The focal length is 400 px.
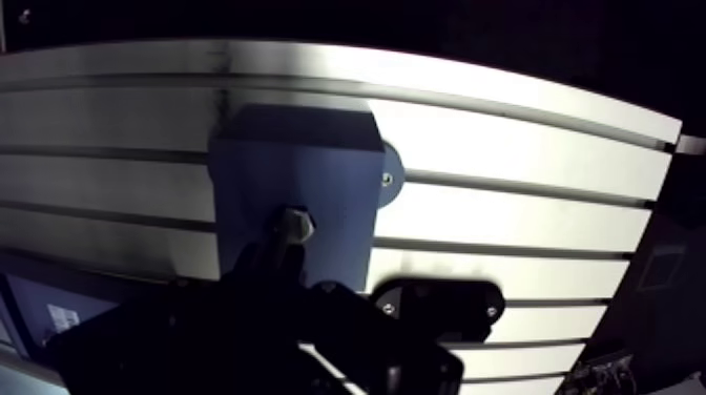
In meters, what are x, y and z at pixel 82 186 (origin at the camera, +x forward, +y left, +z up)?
(0.246, 0.193, 0.016)

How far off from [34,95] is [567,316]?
18.25 inches

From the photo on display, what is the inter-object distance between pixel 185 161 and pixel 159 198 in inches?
1.34

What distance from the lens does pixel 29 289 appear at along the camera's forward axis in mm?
284

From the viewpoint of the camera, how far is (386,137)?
23.5 centimetres

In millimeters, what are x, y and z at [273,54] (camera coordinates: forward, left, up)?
(212, 42, 86)

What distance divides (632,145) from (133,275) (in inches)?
15.44

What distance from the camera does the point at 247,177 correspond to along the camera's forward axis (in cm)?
17.1

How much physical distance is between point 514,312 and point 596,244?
8.8 centimetres

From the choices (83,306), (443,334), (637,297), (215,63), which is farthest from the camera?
(637,297)

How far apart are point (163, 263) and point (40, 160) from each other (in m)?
0.13

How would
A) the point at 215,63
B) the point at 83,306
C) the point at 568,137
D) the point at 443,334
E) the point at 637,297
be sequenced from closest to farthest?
the point at 215,63 < the point at 568,137 < the point at 443,334 < the point at 83,306 < the point at 637,297

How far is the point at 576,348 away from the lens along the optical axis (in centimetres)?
33.4

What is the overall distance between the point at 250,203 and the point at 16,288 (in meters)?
0.31

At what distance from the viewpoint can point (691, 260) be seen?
1518mm

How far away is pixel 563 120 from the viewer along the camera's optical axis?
23.6cm

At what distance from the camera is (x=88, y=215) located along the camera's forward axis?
0.857ft

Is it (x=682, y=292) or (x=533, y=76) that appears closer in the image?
(x=533, y=76)

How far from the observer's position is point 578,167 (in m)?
0.24

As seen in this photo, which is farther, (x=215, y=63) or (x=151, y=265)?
(x=151, y=265)

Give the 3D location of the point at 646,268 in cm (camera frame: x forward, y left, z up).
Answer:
(152.2, -142.2, -28.7)

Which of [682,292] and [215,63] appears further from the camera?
[682,292]

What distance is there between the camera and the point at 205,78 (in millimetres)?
222
